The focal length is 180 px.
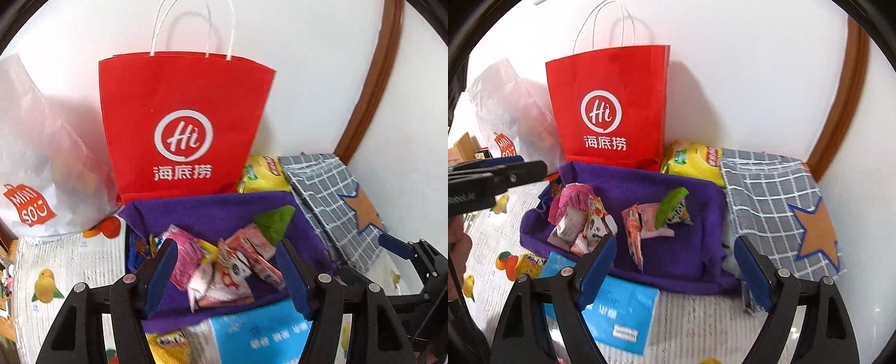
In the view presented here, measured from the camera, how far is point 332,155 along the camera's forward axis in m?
0.49

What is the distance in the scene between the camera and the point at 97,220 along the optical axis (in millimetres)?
271

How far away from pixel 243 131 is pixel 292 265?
0.22 metres

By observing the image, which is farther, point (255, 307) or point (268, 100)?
point (268, 100)

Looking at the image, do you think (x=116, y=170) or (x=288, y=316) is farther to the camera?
(x=116, y=170)

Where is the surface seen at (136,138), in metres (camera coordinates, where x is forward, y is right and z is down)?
(0.227, -0.120, -0.061)

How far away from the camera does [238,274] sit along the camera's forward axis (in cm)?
21.0

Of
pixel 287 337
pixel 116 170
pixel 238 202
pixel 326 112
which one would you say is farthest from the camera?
pixel 326 112

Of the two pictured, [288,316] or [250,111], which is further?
[250,111]

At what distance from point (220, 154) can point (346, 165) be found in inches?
22.18

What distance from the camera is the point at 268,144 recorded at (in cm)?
47.5

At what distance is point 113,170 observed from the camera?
247mm

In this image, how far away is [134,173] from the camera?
26.6 cm

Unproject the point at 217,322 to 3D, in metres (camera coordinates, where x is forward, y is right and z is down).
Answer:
(0.162, -0.008, 0.156)

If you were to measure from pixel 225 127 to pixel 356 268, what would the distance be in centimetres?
35.0

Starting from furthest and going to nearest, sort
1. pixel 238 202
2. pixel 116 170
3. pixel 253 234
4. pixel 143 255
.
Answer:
pixel 238 202, pixel 253 234, pixel 116 170, pixel 143 255

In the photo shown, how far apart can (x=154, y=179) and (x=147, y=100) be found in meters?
0.13

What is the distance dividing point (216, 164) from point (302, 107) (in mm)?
297

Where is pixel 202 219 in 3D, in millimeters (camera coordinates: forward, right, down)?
(332, -41, 68)

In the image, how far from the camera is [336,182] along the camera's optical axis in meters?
0.45

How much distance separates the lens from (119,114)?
0.19m

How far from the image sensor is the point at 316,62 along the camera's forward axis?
1.096 feet

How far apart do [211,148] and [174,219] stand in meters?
0.14
